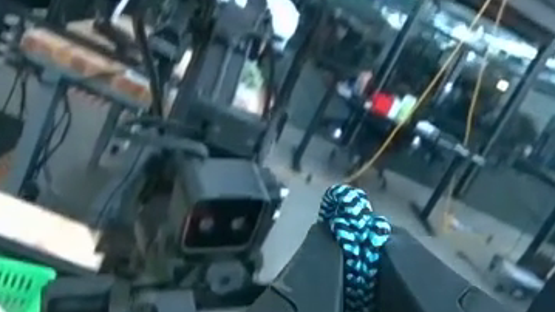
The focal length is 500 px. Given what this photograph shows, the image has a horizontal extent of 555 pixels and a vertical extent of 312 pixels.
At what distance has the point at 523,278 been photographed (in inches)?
141.56

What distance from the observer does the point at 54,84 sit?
58.46 inches

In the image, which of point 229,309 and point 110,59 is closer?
point 229,309

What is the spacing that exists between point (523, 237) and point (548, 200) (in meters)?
0.476

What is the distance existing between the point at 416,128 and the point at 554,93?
4.576 ft

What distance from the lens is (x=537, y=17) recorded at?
433.1cm

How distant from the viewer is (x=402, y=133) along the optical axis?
450.6 centimetres

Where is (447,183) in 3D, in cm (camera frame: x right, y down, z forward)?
(158.5, 25.0, 455.1)

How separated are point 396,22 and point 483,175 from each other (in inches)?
65.75

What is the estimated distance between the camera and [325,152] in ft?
14.773

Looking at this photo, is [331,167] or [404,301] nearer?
[404,301]

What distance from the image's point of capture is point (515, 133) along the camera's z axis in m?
4.593

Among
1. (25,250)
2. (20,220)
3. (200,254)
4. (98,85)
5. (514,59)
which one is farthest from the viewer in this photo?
(514,59)

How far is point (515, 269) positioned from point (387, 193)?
1288 mm

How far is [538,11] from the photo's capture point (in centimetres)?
432.0

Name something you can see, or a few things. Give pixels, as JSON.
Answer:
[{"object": "teal-and-black braided cord", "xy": [354, 295]}]

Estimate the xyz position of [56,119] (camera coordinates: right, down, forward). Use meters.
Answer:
(-0.657, -0.108, 1.559)

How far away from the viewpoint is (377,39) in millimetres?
4445
